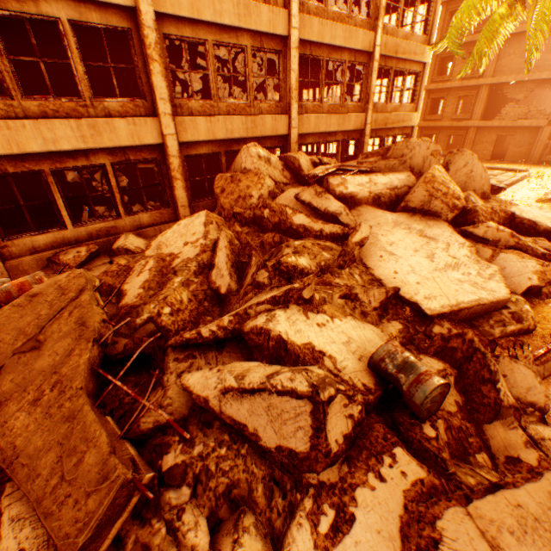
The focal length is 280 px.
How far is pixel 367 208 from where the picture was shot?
7996 millimetres

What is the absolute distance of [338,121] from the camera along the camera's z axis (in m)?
12.4

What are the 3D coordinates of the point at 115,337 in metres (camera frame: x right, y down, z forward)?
(-2.46, 0.96, 4.24)

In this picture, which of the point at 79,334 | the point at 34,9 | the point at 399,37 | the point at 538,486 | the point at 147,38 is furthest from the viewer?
the point at 399,37

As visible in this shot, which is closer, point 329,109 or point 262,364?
point 262,364

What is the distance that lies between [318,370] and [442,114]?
106 ft

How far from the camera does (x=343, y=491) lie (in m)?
2.85

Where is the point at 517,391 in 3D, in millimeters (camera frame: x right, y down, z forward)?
(3835, 1832, 4359)

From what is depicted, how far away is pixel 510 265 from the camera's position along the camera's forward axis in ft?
21.5

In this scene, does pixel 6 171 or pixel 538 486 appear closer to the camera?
pixel 538 486

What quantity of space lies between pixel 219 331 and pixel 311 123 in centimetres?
1062

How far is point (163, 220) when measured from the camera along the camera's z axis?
9133mm

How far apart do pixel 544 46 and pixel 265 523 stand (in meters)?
32.7

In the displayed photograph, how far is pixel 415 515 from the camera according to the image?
252 centimetres

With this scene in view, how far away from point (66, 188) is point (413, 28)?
1851 cm

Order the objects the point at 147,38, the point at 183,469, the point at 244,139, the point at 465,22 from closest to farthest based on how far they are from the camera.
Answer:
1. the point at 183,469
2. the point at 147,38
3. the point at 244,139
4. the point at 465,22

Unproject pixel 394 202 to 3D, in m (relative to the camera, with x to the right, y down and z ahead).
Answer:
(3.62, -2.21, 8.36)

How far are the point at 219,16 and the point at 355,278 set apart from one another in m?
8.48

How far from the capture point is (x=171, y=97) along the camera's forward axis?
26.3ft

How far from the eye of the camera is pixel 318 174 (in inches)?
340

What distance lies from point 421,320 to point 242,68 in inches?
697

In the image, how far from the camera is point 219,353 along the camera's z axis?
394 cm

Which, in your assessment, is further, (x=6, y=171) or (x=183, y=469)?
(x=6, y=171)
